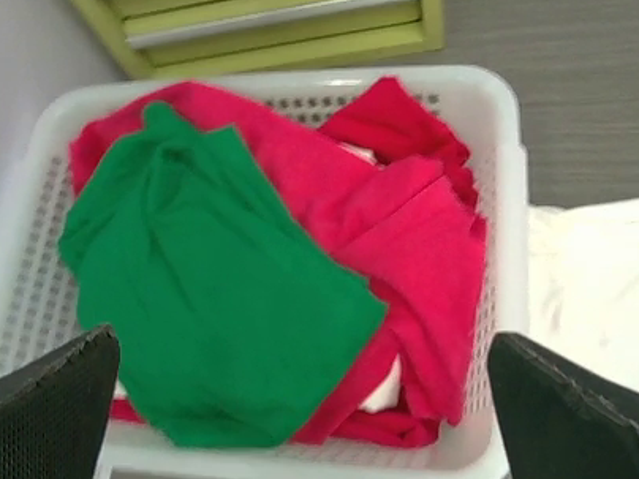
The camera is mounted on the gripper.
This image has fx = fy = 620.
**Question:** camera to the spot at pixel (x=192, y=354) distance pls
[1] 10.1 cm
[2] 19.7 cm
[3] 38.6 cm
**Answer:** [3] 38.6 cm

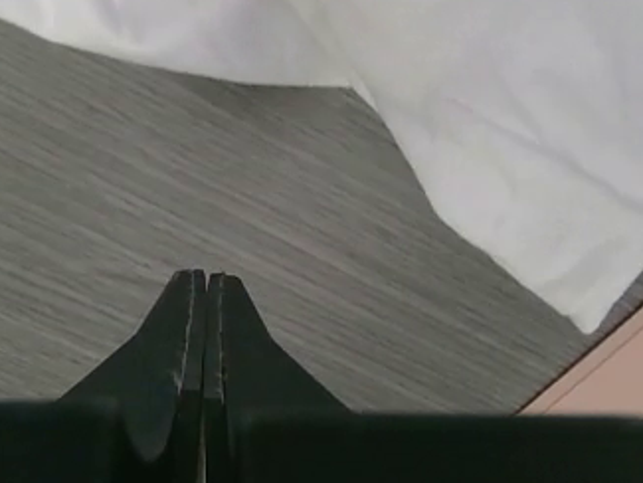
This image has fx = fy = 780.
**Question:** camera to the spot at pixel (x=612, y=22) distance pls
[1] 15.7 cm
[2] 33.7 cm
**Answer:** [1] 15.7 cm

